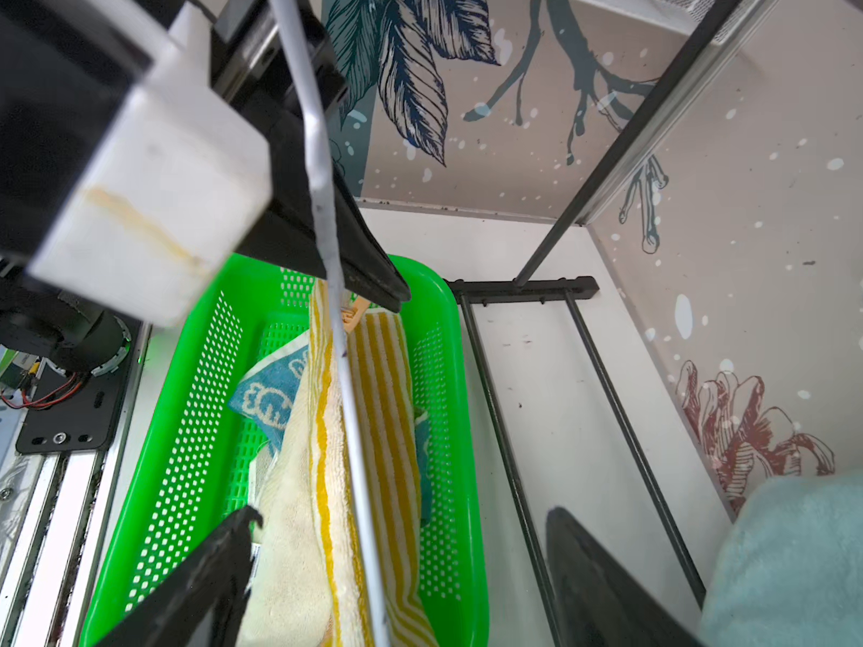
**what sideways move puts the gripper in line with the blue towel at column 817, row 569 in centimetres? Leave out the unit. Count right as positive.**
31.1

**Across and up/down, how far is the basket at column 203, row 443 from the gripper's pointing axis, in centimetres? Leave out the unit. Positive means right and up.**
-18.2, -15.5

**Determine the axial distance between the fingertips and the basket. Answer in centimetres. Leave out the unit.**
18.6

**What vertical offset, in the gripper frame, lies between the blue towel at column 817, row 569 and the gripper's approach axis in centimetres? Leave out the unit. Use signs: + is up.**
-18.9

